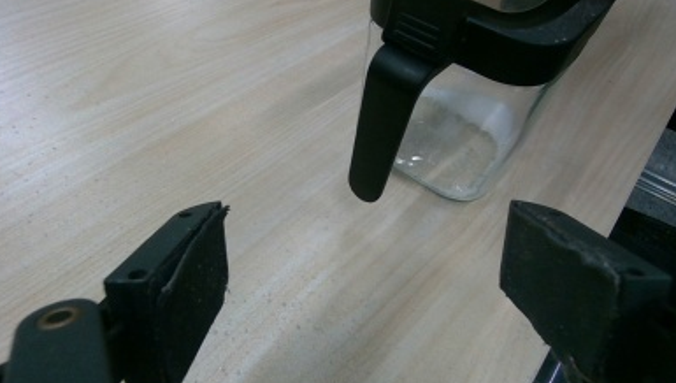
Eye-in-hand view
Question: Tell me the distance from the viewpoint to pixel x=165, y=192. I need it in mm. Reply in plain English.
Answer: The distance from the camera to pixel x=165, y=192 is 171 mm.

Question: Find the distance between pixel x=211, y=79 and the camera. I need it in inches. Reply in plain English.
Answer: Along the camera's viewing axis, pixel x=211, y=79 is 8.9 in out.

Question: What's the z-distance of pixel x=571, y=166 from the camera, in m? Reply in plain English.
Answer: Along the camera's viewing axis, pixel x=571, y=166 is 0.201 m out.

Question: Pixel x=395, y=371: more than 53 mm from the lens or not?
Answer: Yes

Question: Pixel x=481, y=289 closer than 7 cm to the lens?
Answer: No

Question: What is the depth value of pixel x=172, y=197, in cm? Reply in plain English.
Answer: Pixel x=172, y=197 sits 17.0 cm from the camera.

